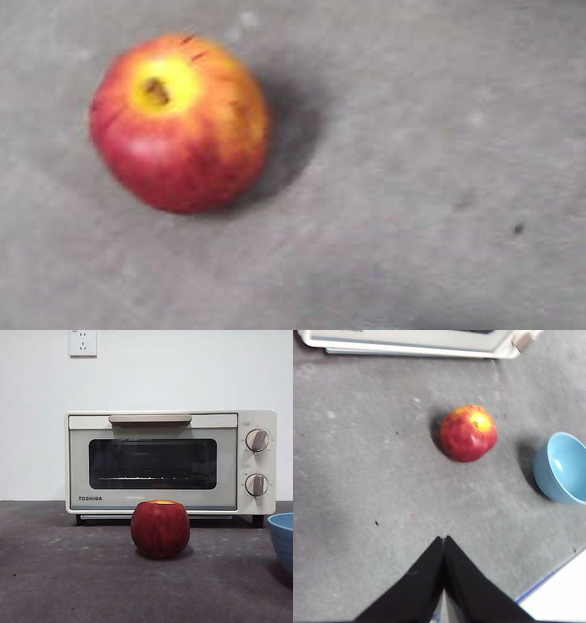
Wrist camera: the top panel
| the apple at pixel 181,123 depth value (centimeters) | 32 |
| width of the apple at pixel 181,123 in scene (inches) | 3 |
